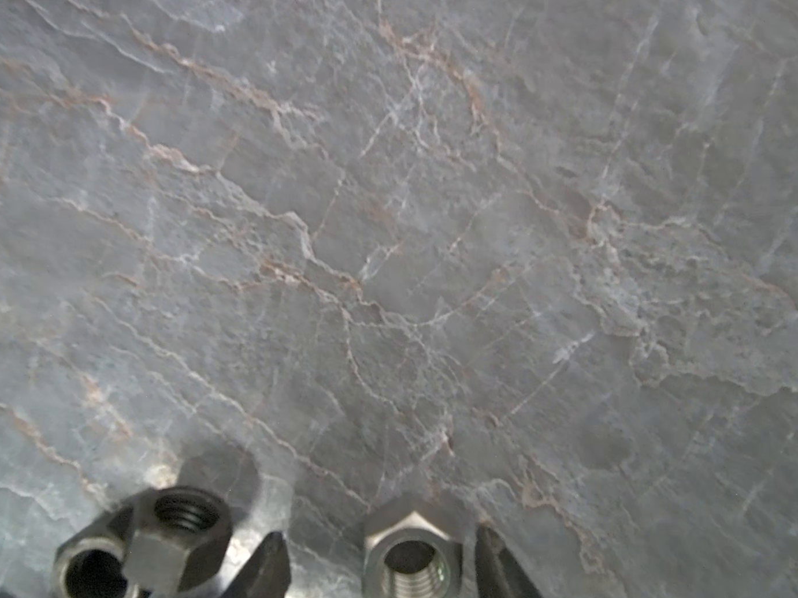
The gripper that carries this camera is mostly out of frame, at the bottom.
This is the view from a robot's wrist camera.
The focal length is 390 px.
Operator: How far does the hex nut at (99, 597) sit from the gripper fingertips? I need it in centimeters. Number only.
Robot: 7.1
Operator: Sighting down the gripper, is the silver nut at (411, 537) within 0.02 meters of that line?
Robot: Yes
